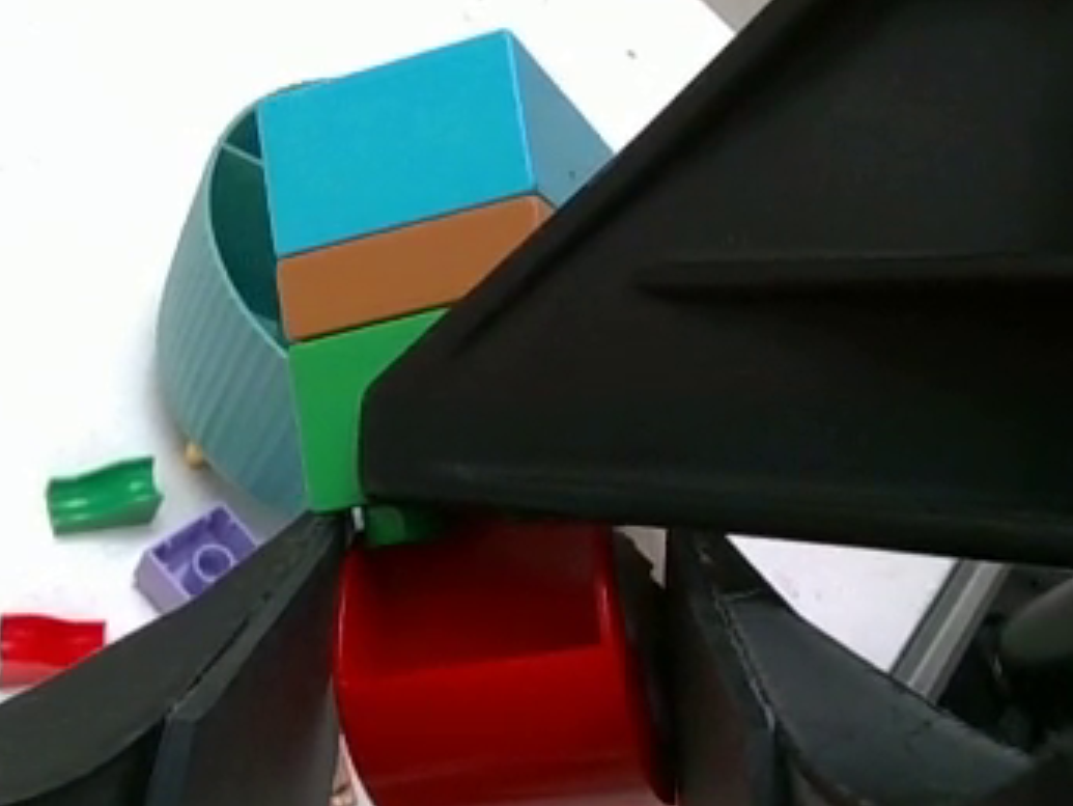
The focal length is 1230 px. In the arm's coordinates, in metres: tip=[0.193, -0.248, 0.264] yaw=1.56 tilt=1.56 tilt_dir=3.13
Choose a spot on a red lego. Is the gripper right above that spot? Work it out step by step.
Red lego: at (489, 673)
Where the gripper would land: (508, 544)
Offset right in the image ≈ -0.007 m
Offset up in the image ≈ -0.023 m
Image right, in the arm's axes = (cos(yaw), sin(yaw)) = (cos(1.56), sin(1.56)) = (0.011, 1.000)
Image up, in the arm's axes = (-sin(yaw), cos(yaw)) = (-1.000, 0.011)
Move = offset right · image right + offset up · image up = -0.007 · (0.011, 1.000) + (-0.023) · (-1.000, 0.011) = (0.023, -0.007) m
New position = tip + move = (0.193, -0.248) + (0.023, -0.007) = (0.216, -0.255) m
Length of the move = √(0.023² + (-0.007)²) = 0.024 m
Lined up (within 0.02 m)? 0.024 ≥ 0.02, so no
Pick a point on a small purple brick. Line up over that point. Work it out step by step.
Small purple brick: at (185, 564)
Where the gripper would land: (508, 544)
Offset right in the image ≈ 0.000 m
Offset up in the image ≈ 0.122 m
Image right, in the arm's axes = (cos(yaw), sin(yaw)) = (cos(1.56), sin(1.56)) = (0.011, 1.000)
Image up, in the arm's axes = (-sin(yaw), cos(yaw)) = (-1.000, 0.011)
Move = offset right · image right + offset up · image up = 0.000 · (0.011, 1.000) + 0.122 · (-1.000, 0.011) = (-0.122, 0.001) m
New position = tip + move = (0.193, -0.248) + (-0.122, 0.001) = (0.071, -0.247) m
Length of the move = √((-0.122)² + 0.001²) = 0.122 m
Lined up before moving (within 0.02 m)? 0.122 ≥ 0.02, so no
